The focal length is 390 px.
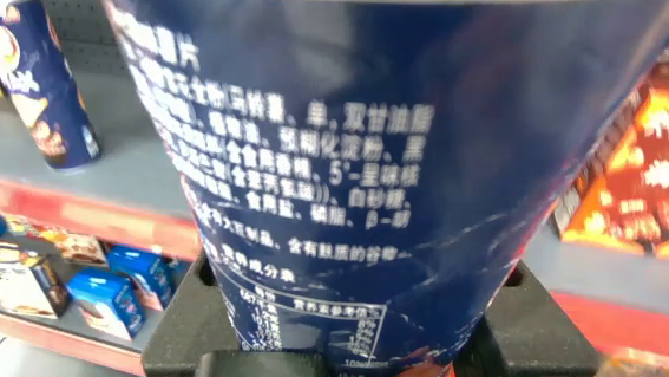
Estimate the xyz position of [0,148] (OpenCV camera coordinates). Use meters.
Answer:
(-0.448, -0.054, 0.504)

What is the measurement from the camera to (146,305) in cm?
71.9

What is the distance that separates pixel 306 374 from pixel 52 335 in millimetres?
872

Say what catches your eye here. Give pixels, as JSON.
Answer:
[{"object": "dark blue chip can", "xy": [381, 147]}]

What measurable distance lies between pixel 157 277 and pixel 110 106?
30.8 centimetres

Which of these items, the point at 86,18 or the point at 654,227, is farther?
the point at 86,18

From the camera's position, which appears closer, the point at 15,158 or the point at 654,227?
the point at 654,227

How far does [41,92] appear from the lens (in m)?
0.387

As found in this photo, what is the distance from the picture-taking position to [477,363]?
0.257 feet

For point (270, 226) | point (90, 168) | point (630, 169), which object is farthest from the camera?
point (90, 168)

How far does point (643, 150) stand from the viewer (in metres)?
0.316

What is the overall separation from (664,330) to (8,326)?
1.041 meters

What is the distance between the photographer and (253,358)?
0.217 feet

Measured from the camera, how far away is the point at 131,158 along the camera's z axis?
0.479 meters

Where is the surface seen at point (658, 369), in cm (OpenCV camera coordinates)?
(29.2, 16.3, 36.1)

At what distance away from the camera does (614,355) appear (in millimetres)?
367

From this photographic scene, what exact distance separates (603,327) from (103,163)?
1.838 feet

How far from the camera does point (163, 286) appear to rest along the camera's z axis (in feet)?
2.349
